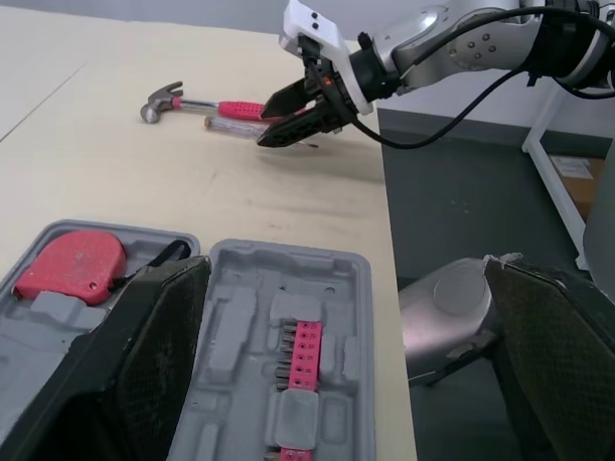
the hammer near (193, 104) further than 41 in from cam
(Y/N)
N

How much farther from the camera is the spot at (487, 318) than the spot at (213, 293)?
3.3 in

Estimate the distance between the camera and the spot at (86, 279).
10.5 in

